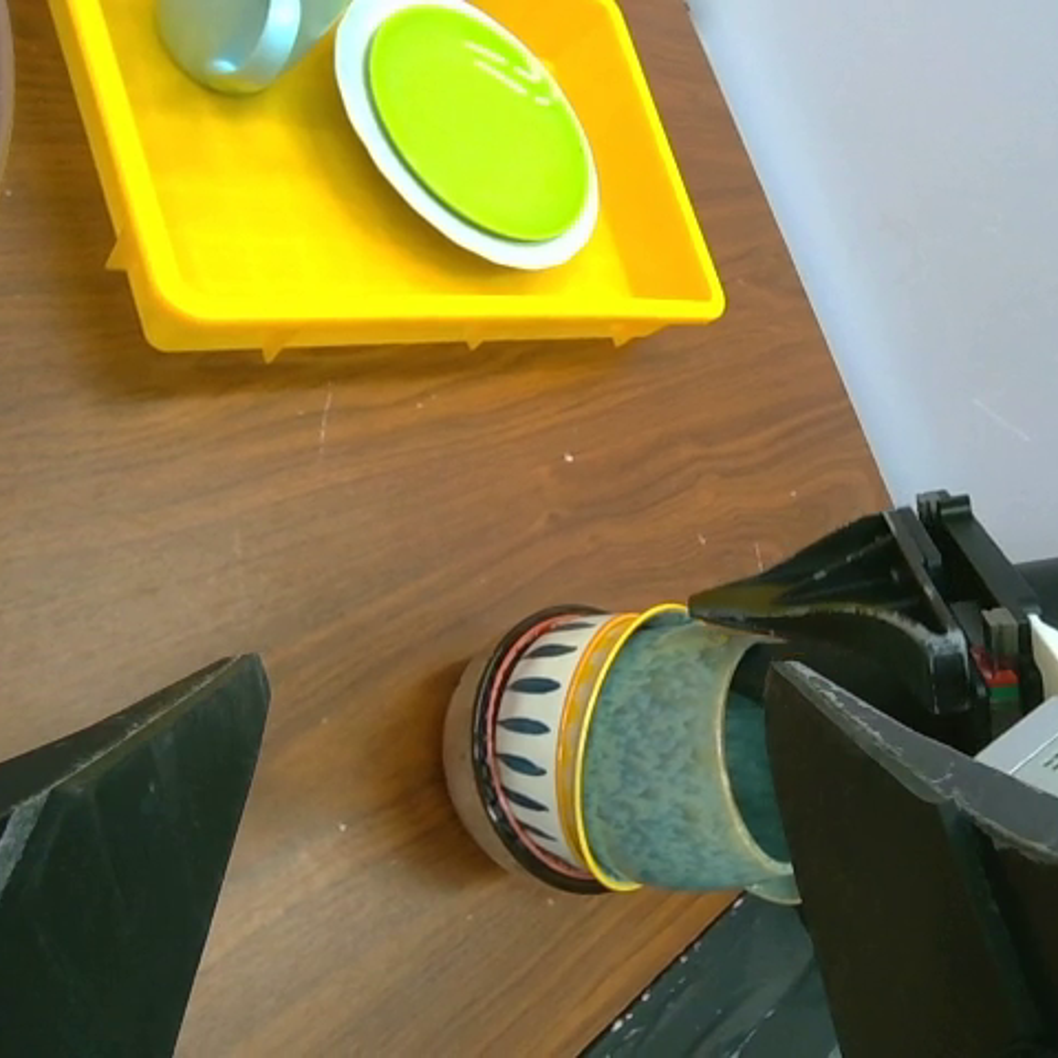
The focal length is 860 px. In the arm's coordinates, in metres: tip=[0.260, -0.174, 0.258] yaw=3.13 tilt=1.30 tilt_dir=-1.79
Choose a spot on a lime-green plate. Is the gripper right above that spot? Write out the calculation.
Lime-green plate: at (479, 120)
Going straight down, the gripper lands at: (144, 793)
Error right in the picture ≈ 0.107 m
Error up in the picture ≈ 0.386 m
Picture right, in the arm's axes = (cos(yaw), sin(yaw)) = (cos(3.13), sin(3.13)) = (-1.000, 0.012)
Picture up, in the arm's axes = (-sin(yaw), cos(yaw)) = (-0.012, -1.000)
Move = error right × picture right + error up × picture up = 0.107 × (-1.000, 0.012) + 0.386 × (-0.012, -1.000) = (-0.112, -0.385) m
Target = tip + move = (0.260, -0.174) + (-0.112, -0.385) = (0.148, -0.559) m
Length of the move = √((-0.112)² + (-0.385)²) = 0.401 m
Lined up (within 0.02 m)? 0.401 ≥ 0.02, so no
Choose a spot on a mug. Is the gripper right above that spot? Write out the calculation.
Mug: at (679, 787)
Going straight down, the gripper lands at: (144, 793)
Error right in the picture ≈ 0.146 m
Error up in the picture ≈ 0.001 m
Picture right, in the arm's axes = (cos(yaw), sin(yaw)) = (cos(3.13), sin(3.13)) = (-1.000, 0.012)
Picture up, in the arm's axes = (-sin(yaw), cos(yaw)) = (-0.012, -1.000)
Move = error right × picture right + error up × picture up = 0.146 × (-1.000, 0.012) + 0.001 × (-0.012, -1.000) = (-0.146, 0.001) m
Target = tip + move = (0.260, -0.174) + (-0.146, 0.001) = (0.114, -0.173) m
Length of the move = √((-0.146)² + 0.001²) = 0.146 m
Lined up (within 0.02 m)? 0.146 ≥ 0.02, so no
